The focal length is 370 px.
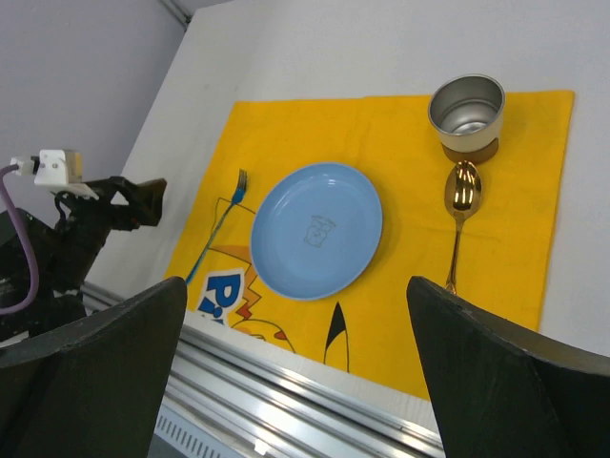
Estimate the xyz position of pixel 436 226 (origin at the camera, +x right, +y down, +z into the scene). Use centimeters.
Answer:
(15.9, -0.7, 45.2)

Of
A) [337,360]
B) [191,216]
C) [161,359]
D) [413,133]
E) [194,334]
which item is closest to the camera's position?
[161,359]

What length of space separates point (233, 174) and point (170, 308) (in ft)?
1.787

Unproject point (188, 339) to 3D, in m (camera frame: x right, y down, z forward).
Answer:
(-0.181, 0.166, 0.578)

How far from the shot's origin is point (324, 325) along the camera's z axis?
47.7cm

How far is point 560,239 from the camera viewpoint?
1.267 ft

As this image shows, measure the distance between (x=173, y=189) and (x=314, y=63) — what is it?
35.1 cm

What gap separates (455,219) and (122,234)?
0.629m

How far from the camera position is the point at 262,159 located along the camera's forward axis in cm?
63.3

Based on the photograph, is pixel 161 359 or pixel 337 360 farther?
pixel 337 360

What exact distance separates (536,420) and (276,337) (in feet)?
1.487

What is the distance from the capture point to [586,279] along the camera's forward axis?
1.196 ft

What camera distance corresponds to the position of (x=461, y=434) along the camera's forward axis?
10.1 centimetres

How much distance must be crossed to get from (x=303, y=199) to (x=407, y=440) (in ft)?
1.091

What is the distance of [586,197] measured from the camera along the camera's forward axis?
38.8cm

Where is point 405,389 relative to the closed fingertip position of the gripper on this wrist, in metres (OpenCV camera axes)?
(0.114, 0.153, 0.259)

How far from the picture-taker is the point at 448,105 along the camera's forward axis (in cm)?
43.8

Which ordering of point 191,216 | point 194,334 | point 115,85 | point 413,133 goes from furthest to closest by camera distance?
point 115,85
point 191,216
point 194,334
point 413,133

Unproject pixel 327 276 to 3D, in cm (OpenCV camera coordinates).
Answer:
(3.0, 5.8, 49.4)

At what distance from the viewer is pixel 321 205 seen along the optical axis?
0.537m

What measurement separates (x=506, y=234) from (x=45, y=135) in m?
0.862

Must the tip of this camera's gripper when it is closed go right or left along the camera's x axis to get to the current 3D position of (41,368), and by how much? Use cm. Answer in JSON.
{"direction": "left", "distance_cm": 4.4}

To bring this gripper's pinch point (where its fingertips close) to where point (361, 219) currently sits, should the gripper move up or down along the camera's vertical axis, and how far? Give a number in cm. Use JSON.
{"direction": "up", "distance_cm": 3.7}

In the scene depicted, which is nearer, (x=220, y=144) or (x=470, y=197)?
(x=470, y=197)

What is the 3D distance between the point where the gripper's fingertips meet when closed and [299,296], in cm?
34.3

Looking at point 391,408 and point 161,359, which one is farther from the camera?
point 391,408

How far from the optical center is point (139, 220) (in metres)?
0.548
